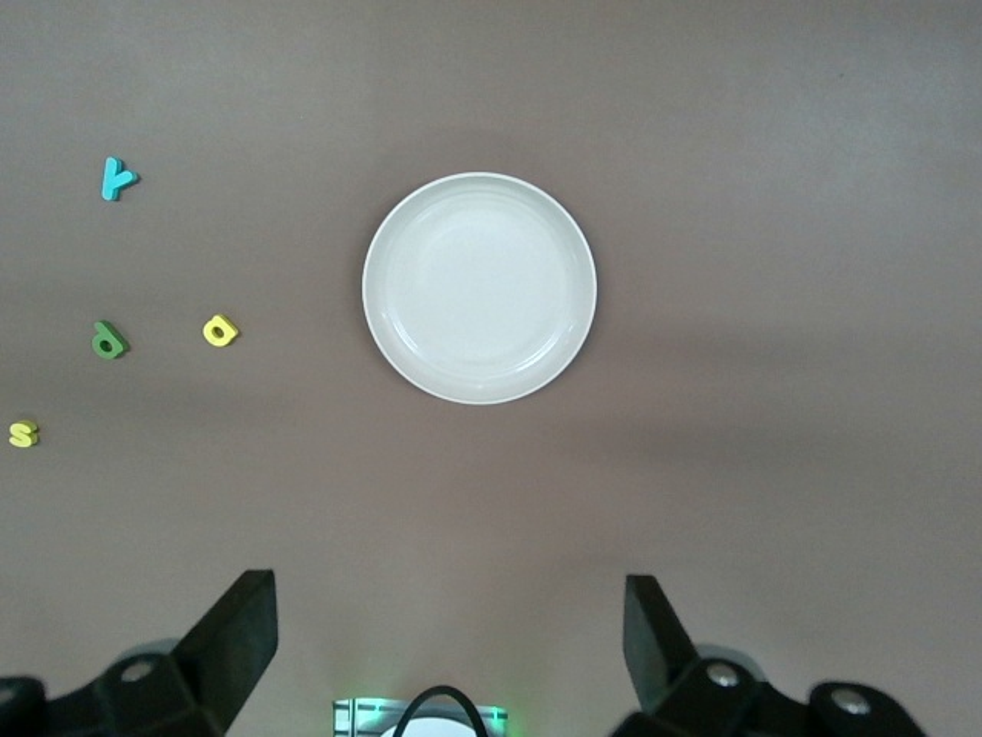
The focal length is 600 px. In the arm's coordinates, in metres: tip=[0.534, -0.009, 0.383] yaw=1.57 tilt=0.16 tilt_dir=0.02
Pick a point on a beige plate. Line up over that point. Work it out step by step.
Beige plate: at (479, 289)
Going straight down, the gripper lands at: (475, 320)
Error right in the image ≈ 0.004 m
Error up in the image ≈ 0.028 m
Image right, in the arm's axes = (cos(yaw), sin(yaw)) = (cos(1.57), sin(1.57)) = (0.001, 1.000)
Image up, in the arm's axes = (-sin(yaw), cos(yaw)) = (-1.000, 0.001)
Move = error right * image right + error up * image up = 0.004 * (0.001, 1.000) + 0.028 * (-1.000, 0.001) = (-0.028, 0.004) m
New position = tip + move = (0.534, -0.009) + (-0.028, 0.004) = (0.506, -0.005) m
Distance to move = sqrt((-0.028)^2 + 0.004^2) = 0.028 m
Already lined up (within 0.02 m)? 0.028 >= 0.02, so no
